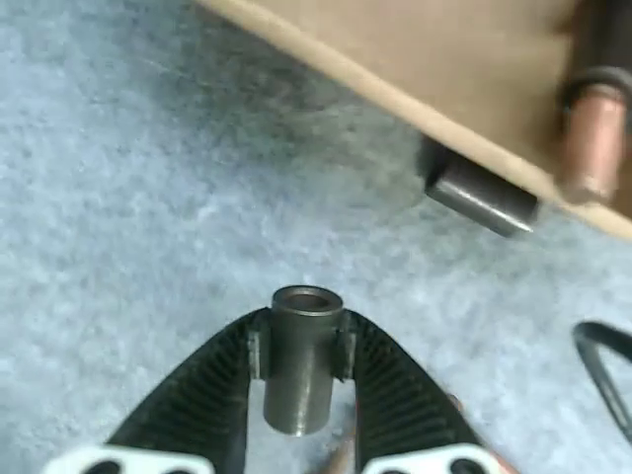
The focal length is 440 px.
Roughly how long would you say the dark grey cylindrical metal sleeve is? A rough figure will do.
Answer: Roughly 4 cm.
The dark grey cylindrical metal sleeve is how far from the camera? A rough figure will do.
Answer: Roughly 11 cm.
